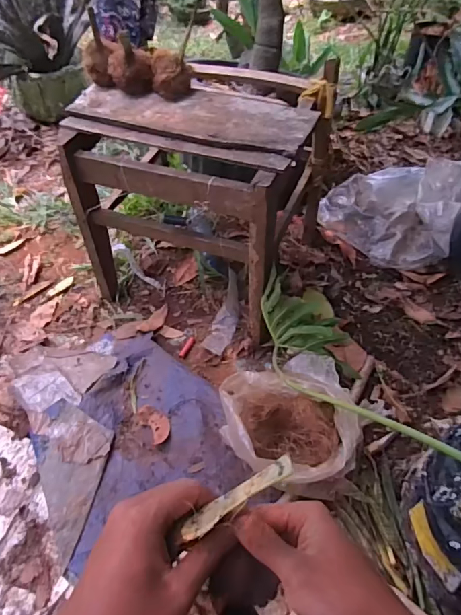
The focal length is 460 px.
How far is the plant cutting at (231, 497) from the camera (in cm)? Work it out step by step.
Endpoints: (179, 538), (290, 460)
Actual size ≈ 9.4 cm
Size in pixels = √((290 - 179)² + (538 - 460)²) = 136 px
Distance from the camera = focal length × actual size / size in pixels = 460 × 9.4 / 136 = 31.8 cm
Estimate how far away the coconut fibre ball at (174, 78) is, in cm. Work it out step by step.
Endpoints: (171, 50), (171, 101)
Actual size ≈ 9.8 cm
Size in pixels = 101 - 50 = 51 px
Distance from the camera = focal length × actual size / size in pixels = 460 × 9.8 / 51 = 88.4 cm
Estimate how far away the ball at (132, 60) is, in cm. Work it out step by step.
Endpoints: (127, 32), (127, 94)
Actual size ≈ 12.1 cm
Size in pixels = 94 - 32 = 62 px
Distance from the camera = focal length × actual size / size in pixels = 460 × 12.1 / 62 = 89.8 cm
